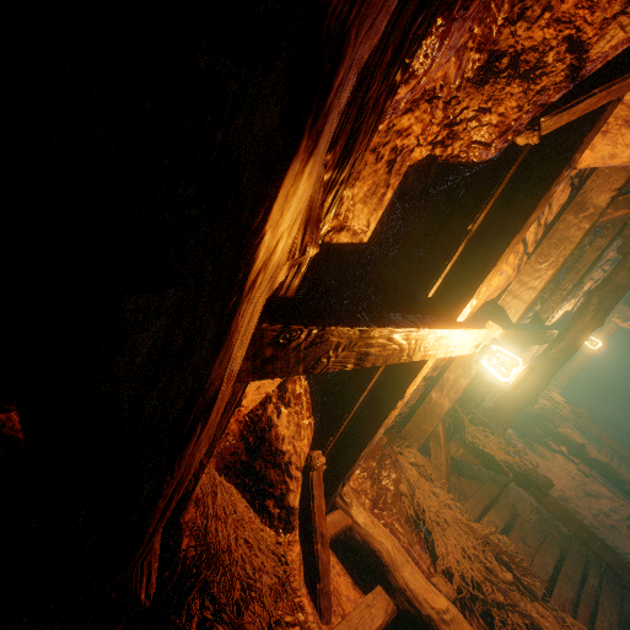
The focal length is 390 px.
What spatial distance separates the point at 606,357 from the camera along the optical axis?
72.5 feet

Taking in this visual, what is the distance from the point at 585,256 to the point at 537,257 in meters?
1.92

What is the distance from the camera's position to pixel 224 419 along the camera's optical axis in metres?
1.77

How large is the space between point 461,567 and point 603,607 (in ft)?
8.17

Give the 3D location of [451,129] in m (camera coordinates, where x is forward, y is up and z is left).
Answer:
(2.16, 0.99, -0.73)

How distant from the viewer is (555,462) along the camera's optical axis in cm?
861

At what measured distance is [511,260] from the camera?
3856 mm

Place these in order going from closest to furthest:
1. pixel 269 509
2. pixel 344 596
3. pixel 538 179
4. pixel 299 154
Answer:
pixel 299 154 < pixel 538 179 < pixel 269 509 < pixel 344 596

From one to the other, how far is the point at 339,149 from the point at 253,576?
1.96 metres

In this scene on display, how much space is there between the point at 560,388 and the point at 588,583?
7.27 metres

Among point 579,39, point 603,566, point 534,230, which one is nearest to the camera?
point 579,39

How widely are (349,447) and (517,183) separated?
243 cm

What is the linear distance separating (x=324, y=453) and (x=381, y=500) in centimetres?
159

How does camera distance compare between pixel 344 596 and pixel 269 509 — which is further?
pixel 344 596

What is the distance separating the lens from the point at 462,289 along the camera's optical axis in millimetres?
2888

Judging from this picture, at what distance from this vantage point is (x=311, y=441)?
3151 mm

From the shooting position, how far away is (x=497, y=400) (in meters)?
6.66

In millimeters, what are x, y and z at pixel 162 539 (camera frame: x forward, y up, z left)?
(2059, -1215, 823)

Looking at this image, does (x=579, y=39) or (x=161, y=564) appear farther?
(x=161, y=564)

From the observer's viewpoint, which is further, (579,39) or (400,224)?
(400,224)

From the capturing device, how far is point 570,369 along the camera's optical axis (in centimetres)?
1124

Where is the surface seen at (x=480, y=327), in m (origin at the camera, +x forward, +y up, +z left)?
(3.30, -0.11, -1.38)

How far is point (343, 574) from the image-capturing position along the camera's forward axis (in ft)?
11.8
